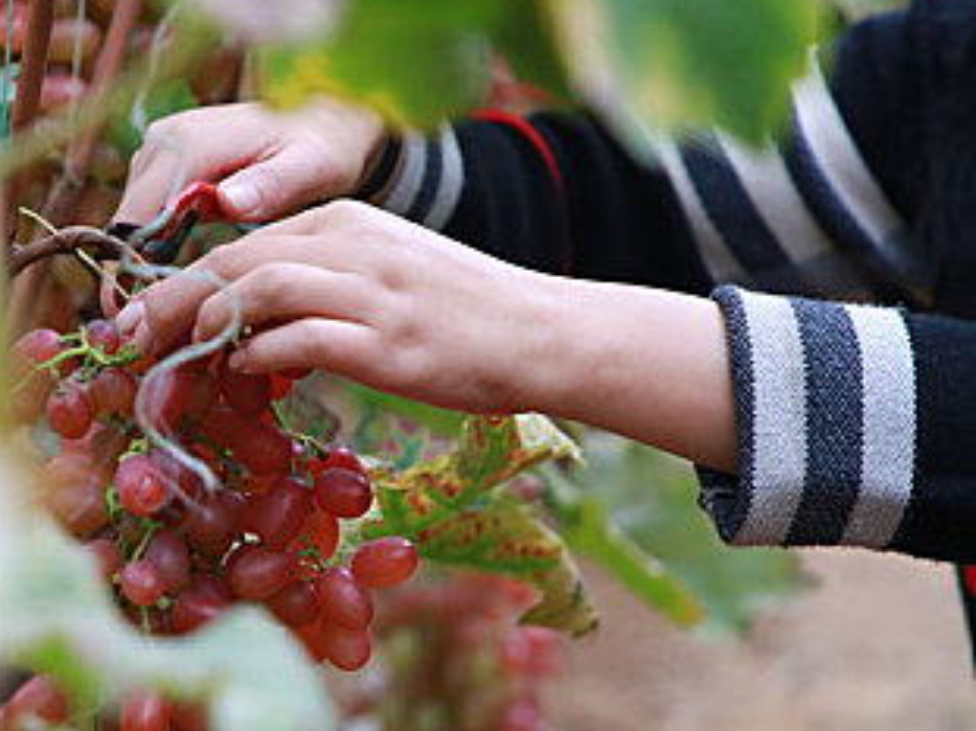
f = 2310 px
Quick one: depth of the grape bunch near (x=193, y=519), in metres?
Approx. 0.673 metres
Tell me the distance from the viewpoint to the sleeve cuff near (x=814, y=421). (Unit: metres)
Approx. 0.788 metres
